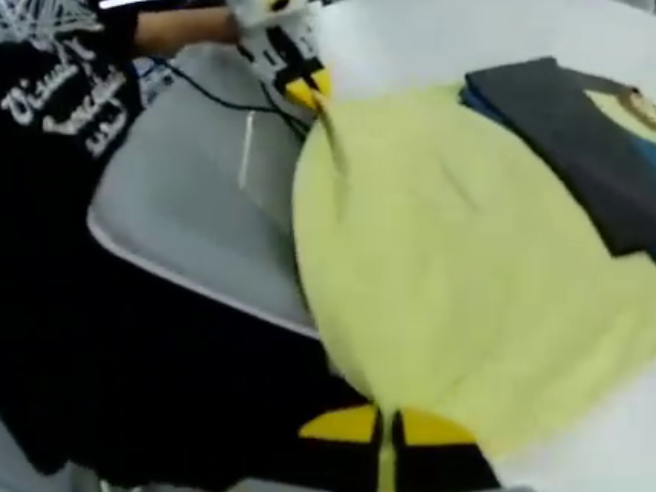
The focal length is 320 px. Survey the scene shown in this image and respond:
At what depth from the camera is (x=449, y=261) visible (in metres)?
0.156

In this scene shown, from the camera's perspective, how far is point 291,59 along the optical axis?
12.11 inches

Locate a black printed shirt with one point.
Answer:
(31, 77)

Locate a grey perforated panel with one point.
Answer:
[184,200]

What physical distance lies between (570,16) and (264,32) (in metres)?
0.711

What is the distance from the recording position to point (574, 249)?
0.484 ft

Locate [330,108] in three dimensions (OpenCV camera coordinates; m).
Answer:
(-0.001, -0.131, 0.287)

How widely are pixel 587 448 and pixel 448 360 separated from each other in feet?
0.296

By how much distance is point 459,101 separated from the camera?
0.299 meters

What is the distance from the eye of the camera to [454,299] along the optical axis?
0.466 ft

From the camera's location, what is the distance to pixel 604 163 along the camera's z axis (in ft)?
0.602

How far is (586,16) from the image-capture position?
0.436 meters

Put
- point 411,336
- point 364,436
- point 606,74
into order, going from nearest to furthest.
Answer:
point 364,436, point 411,336, point 606,74

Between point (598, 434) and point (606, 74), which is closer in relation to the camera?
point (598, 434)

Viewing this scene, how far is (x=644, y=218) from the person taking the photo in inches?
5.63

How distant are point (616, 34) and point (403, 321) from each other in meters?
0.737

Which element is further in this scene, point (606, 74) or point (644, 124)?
point (606, 74)

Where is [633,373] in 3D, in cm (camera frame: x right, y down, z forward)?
(14.9, 6.4, 9.7)

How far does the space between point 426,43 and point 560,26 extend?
30.0cm
